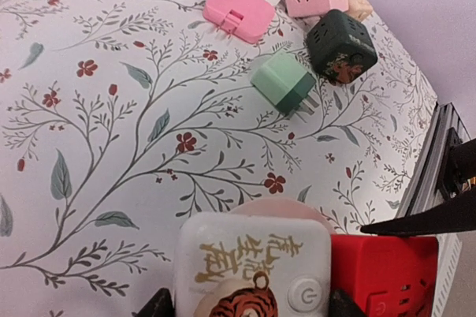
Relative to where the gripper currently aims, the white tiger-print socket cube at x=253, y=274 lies 0.00 m right and 0.02 m up.
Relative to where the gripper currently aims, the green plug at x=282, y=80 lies 0.03 m right and 0.06 m up.
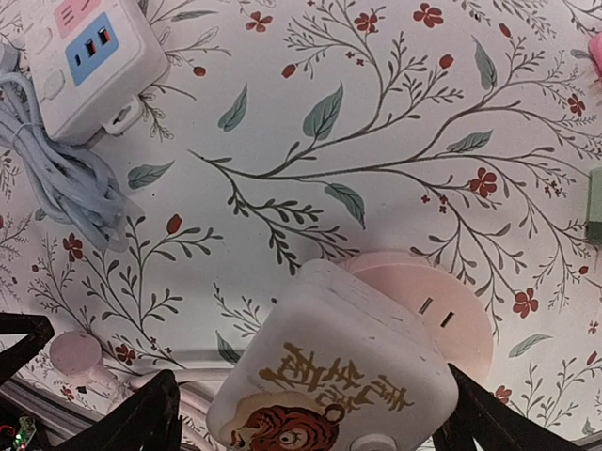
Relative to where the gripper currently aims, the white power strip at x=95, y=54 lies 0.11 m left and 0.11 m up.
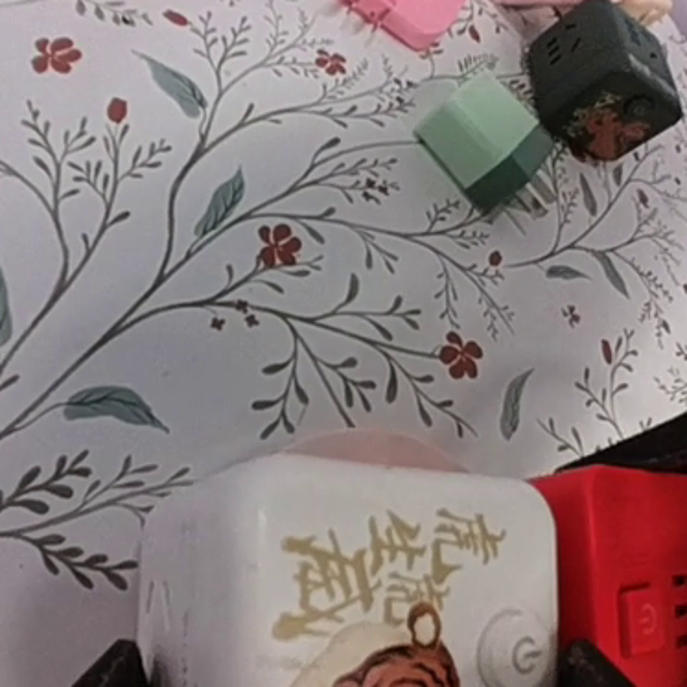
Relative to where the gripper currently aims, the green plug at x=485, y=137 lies 0.05 m right and 0.07 m up.
